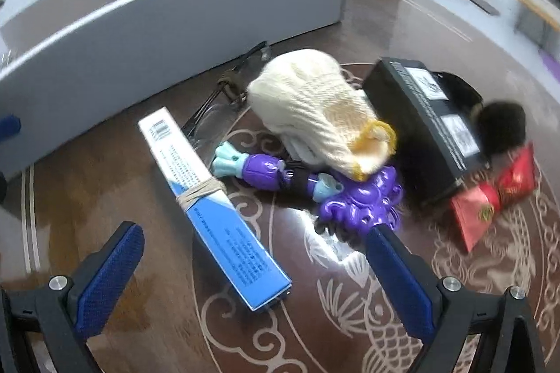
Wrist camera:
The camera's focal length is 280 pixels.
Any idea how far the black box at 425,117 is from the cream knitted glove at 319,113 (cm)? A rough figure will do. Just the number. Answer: 7
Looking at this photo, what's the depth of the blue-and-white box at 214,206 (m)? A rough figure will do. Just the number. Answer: 0.14
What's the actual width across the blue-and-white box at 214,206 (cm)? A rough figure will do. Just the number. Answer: 2
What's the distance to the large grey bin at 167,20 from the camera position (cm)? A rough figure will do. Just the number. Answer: 18
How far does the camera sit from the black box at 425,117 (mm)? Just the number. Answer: 149
